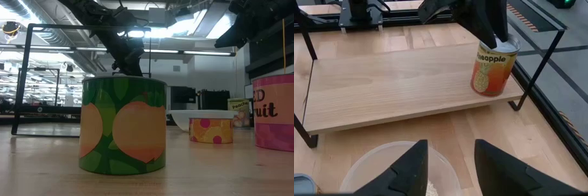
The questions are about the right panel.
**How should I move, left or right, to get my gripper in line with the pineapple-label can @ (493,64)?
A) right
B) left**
A) right

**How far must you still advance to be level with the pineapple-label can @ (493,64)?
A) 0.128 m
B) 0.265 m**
B) 0.265 m

